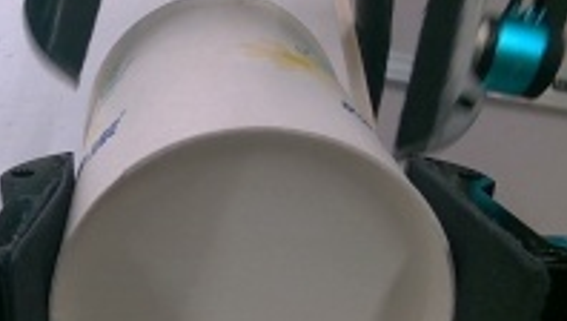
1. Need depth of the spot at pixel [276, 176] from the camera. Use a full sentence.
The spot at pixel [276, 176] has a depth from the camera of 8.0 centimeters.
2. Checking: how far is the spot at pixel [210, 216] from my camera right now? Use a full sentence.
In camera coordinates, the spot at pixel [210, 216] has a depth of 8.0 centimeters.
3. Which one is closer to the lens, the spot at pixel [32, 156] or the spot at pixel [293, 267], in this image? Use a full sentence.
Of the spot at pixel [32, 156] and the spot at pixel [293, 267], the one in front from the camera's view is the spot at pixel [293, 267].
